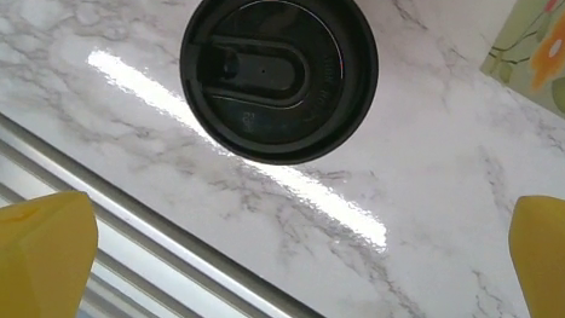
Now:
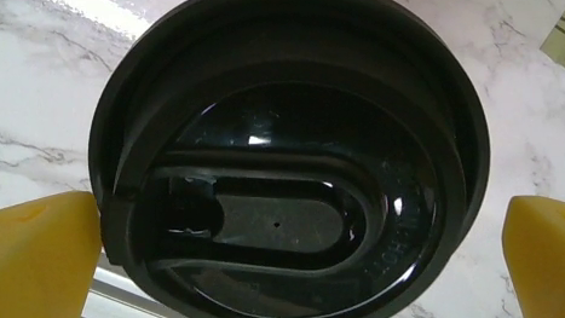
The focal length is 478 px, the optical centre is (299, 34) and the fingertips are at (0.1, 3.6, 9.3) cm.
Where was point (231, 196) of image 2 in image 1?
[244, 54]
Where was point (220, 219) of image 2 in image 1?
[238, 67]
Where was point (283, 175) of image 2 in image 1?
[268, 44]
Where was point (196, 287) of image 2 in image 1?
[224, 112]
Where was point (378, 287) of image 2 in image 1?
[313, 127]
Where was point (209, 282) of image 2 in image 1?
[232, 110]
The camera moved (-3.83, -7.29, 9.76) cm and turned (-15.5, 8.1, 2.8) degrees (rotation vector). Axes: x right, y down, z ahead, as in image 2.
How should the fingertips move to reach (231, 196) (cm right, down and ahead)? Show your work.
Same point in image 1: (244, 54)
Lens distortion: small
With the camera's turn undone = (244, 54) rotated by (15.5, -8.1, -2.8) degrees = (169, -74)
Disparity in y = -74 − 196 = -270 px
Pixels from centre = -74 − 34 = -108 px
Depth = (focal length × move down − pixels from centre × move ahead) ÷ disparity = (478 × (-7.29) − (-108) × 9.76) ÷ (-270) = (-3484.62 − (-1054.08)) ÷ (-270) = -2430.54 ÷ (-270) = 9.0 cm
Right of the camera = (x − centre x) × depth ÷ focal length = (231 − 299) × 9.0 ÷ 478 = -1.3 cm
Down from the camera = (y − centre y) × depth ÷ focal length = (196 − 34) × 9.0 ÷ 478 = 3.1 cm
From the fingertips = (right, down, depth) − fingertips = (-1.3, 3.1, 9.0) − (0.1, 3.6, 9.3) = (-1.4, -0.5, -0.3) cm
Between the fingers? yes
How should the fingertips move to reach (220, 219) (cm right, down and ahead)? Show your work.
Same point in image 1: (238, 67)
Lens distortion: small
With the camera's turn undone = (238, 67) rotated by (15.5, -8.1, -2.8) degrees = (164, -60)
Disparity in y = -60 − 219 = -279 px
Pixels from centre = -60 − 34 = -94 px
Depth = (focal length × move down − pixels from centre × move ahead) ÷ disparity = (478 × (-7.29) − (-94) × 9.76) ÷ (-279) = (-3484.62 − (-917.44)) ÷ (-279) = -2567.18 ÷ (-279) = 9.2 cm
Right of the camera = (x − centre x) × depth ÷ focal length = (220 − 299) × 9.2 ÷ 478 = -1.5 cm
Down from the camera = (y − centre y) × depth ÷ focal length = (219 − 34) × 9.2 ÷ 478 = 3.6 cm
From the fingertips = (right, down, depth) − fingertips = (-1.5, 3.6, 9.2) − (0.1, 3.6, 9.3) = (-1.6, 0.0, -0.1) cm
Between the fingers? yes
